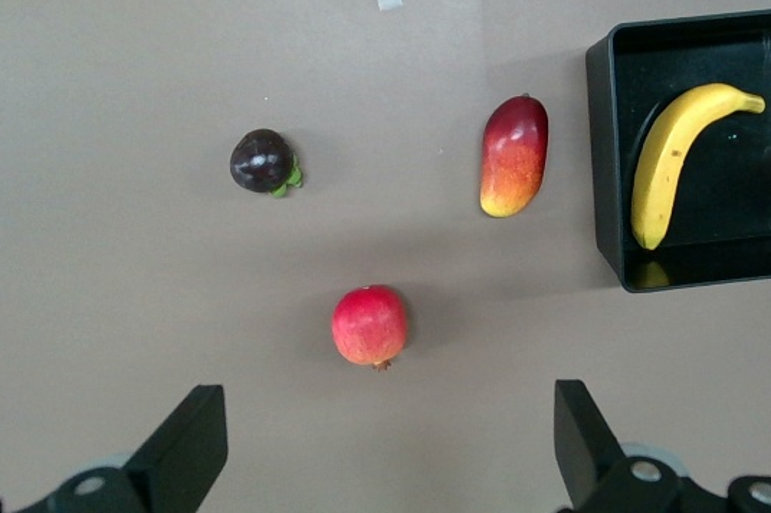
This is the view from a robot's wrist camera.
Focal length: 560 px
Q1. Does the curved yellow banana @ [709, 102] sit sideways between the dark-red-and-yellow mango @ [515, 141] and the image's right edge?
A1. yes

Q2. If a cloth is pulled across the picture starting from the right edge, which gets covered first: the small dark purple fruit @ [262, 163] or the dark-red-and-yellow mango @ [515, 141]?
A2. the dark-red-and-yellow mango

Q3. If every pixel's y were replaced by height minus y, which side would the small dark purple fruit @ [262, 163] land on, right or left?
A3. left

